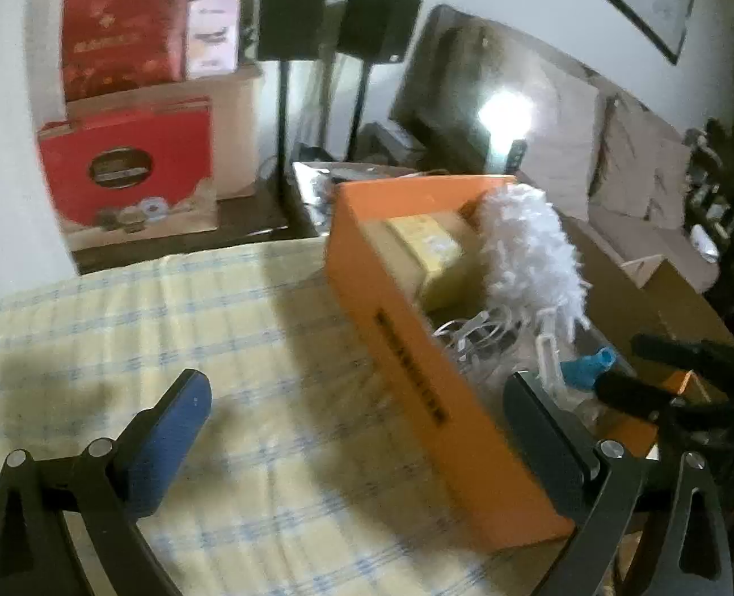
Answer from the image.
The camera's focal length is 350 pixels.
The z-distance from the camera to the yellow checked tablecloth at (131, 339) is two hundred forty-one millimetres.
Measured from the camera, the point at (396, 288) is two hundred eighteen millimetres away.
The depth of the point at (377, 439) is two hundred thirty-nine millimetres.
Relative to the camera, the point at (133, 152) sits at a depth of four hundred twenty-six millimetres.
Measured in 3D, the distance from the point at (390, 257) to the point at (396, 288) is sixty-seven millimetres.
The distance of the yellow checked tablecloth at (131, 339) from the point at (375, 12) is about eight hundred twenty-six millimetres.
